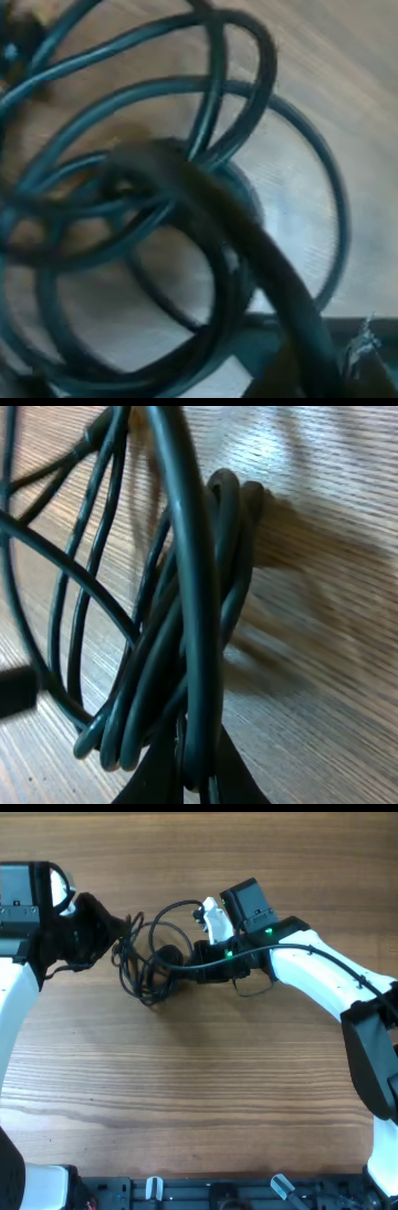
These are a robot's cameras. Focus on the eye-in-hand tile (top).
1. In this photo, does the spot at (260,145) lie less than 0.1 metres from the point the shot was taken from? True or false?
False
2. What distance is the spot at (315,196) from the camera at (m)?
0.333
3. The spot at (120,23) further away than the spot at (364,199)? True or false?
False
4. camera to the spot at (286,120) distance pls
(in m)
0.306
